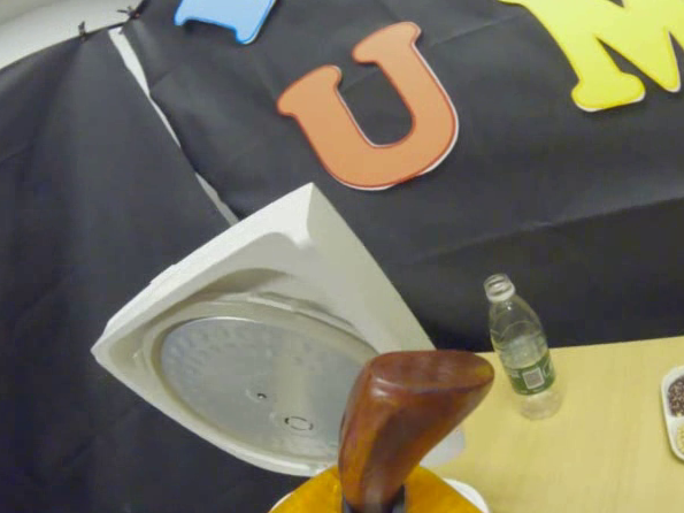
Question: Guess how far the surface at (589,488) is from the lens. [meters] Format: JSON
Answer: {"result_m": 0.251}

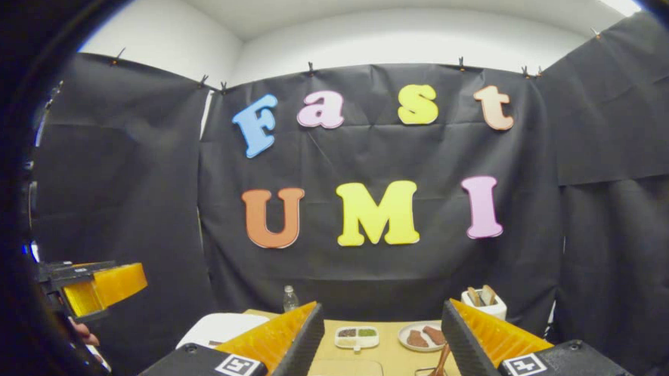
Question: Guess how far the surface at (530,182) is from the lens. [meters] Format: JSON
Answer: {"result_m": 0.894}

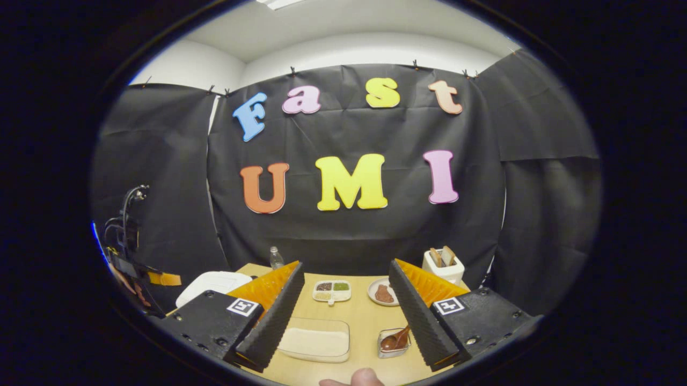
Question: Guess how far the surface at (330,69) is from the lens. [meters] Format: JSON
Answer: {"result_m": 0.874}

